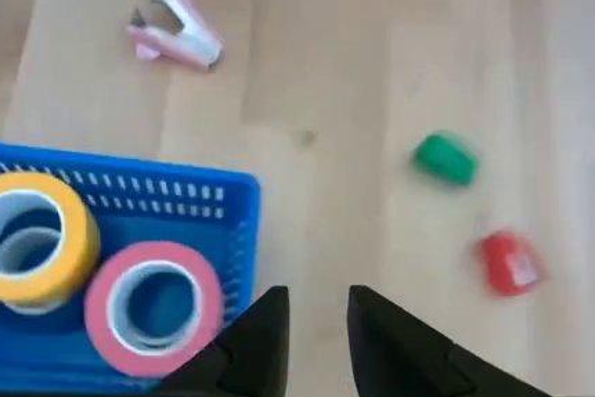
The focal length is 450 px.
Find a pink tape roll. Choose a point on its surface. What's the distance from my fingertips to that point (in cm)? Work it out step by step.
Where the fingertips would meet: at (316, 306), depth ≈ 11.0 cm
Pink tape roll: at (143, 356), depth ≈ 19.9 cm
Forward = object depth - fingertip depth = 19.9 - 11.0 = 8.9 cm
Right of the fingertips ≈ -6.9 cm
Down from the fingertips ≈ 3.8 cm
Straight-line distance = √(forward² + right² + down²) = √(8.9² + (-6.9)² + 3.8²) = 11.9 cm
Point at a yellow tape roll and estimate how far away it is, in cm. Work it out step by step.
Pixel: (11, 194)
Opposite edges: (8, 301), (37, 173)
Size in the image = √((37 - 8)² + (301 - 173)²) = 131 px
Physical size ≈ 6.0 cm
Depth = focal length × physical size / size in the image = 450 × 6.0 / 131 = 20.6 cm
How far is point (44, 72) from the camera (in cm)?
27.7
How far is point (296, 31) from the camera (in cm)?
30.4
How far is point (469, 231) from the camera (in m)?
0.285
